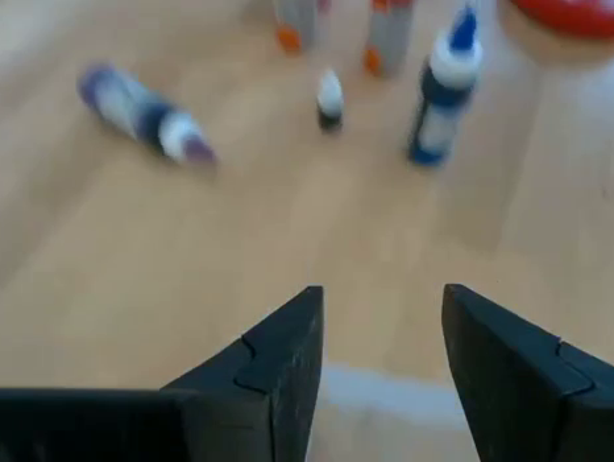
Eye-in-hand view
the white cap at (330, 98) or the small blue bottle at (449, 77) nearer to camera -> The small blue bottle
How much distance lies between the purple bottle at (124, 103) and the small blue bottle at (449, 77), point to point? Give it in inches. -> 8.7 in
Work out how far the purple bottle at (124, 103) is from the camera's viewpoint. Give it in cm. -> 29.9 cm
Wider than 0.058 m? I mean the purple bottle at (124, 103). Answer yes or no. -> No
